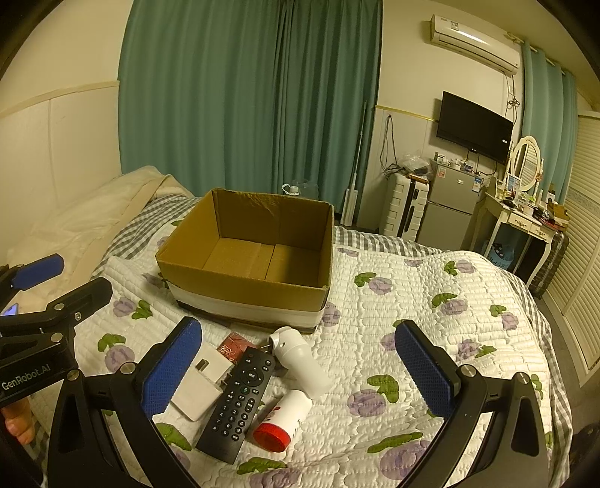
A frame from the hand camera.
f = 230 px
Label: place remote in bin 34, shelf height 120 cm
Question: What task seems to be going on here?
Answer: Packing items into a box

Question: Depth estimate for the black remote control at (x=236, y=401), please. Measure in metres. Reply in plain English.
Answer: The camera is separated from the black remote control at (x=236, y=401) by 0.204m.

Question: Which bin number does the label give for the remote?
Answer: The label says the remote goes in bin 34.

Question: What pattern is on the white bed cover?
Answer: Purple flowers and green leaves

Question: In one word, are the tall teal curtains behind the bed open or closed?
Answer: Closed

